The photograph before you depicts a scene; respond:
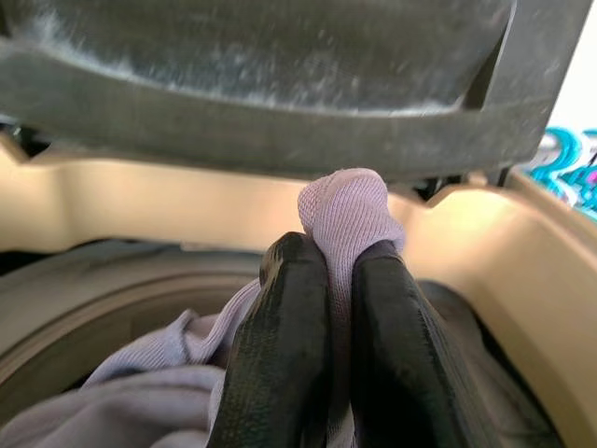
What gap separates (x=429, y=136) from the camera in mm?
295

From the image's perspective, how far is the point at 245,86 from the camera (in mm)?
265

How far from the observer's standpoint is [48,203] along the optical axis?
0.27 metres

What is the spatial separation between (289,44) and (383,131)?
0.10 meters

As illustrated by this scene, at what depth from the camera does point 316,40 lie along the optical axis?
253 mm

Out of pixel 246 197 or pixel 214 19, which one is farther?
pixel 246 197

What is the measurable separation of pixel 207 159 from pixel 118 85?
0.07 metres

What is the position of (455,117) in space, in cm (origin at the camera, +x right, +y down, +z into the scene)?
(12.1, -7.8, 29.0)

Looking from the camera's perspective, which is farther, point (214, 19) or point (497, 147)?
point (497, 147)

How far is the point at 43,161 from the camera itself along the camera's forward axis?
260mm

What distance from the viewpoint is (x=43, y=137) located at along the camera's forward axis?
25.9cm

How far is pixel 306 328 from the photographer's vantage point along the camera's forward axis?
6.0 centimetres

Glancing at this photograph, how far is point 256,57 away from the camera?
0.26 m

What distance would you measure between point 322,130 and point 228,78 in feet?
0.25

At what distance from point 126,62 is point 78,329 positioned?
195mm

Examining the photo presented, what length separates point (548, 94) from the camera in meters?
0.29

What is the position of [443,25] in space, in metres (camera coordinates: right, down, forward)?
(0.098, -0.131, 0.254)

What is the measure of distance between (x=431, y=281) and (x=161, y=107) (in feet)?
0.89

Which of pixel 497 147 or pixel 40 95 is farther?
pixel 497 147

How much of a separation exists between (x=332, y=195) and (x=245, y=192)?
21.5cm

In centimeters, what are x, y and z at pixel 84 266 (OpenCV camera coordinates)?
(-17.6, 3.9, 31.0)
